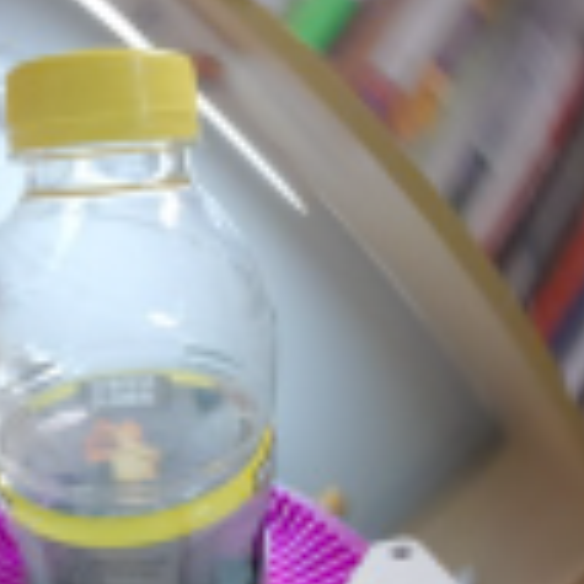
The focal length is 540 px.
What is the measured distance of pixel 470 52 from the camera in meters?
0.37

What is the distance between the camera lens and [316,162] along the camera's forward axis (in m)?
0.44

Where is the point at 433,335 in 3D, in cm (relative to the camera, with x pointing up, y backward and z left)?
(-6.3, -77.2, -21.1)

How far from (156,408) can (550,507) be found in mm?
638

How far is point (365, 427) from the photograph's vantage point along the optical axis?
0.78m

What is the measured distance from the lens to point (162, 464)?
0.258 ft

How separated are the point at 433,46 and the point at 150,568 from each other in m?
0.37

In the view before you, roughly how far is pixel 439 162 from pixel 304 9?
0.15 metres

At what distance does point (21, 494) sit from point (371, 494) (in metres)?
0.80

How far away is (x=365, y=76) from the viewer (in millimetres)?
345

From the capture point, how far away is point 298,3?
0.35 meters

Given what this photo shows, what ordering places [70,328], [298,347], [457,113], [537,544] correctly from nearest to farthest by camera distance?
[70,328], [457,113], [537,544], [298,347]

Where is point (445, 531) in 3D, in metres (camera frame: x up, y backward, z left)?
(-0.319, -0.660, -0.228)

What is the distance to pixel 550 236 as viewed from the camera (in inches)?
16.14

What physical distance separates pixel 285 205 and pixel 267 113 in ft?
0.94

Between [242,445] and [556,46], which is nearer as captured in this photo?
[242,445]

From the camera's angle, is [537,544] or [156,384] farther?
[537,544]

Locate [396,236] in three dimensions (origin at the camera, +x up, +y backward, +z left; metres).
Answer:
(0.043, -0.426, -0.085)

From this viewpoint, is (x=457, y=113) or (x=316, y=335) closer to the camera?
(x=457, y=113)

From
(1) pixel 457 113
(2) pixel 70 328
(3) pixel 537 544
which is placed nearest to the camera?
(2) pixel 70 328

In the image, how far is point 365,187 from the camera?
15.09 inches

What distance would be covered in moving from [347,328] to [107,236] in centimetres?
67.9

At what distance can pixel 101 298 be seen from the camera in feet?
0.24
